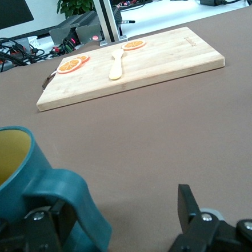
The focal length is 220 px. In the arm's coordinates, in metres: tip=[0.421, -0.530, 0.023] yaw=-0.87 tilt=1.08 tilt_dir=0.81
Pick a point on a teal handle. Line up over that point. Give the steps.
Teal handle: pixel (75, 206)
Spot straight below the gripper: (138, 224)
Offset right in the image: about -0.018 m
Offset up in the image: about -0.028 m (measured in the arm's xy plane; from this camera angle, the point appears above the landing spot)
Image right, in the arm's axes = (cos(yaw), sin(yaw)) = (cos(-0.87), sin(-0.87)) = (0.645, -0.764)
Image up, in the arm's axes = (-sin(yaw), cos(yaw)) = (0.764, 0.645)
Move = offset right * image right + offset up * image up = -0.018 * (0.645, -0.764) + (-0.028) * (0.764, 0.645) = (-0.033, -0.004) m
Goal = tip + move = (0.421, -0.530) + (-0.033, -0.004) = (0.388, -0.534) m
Distance to move = sqrt((-0.033)^2 + (-0.004)^2) = 0.033 m
Lined up to begin with (within 0.02 m)? 0.033 >= 0.02, so no
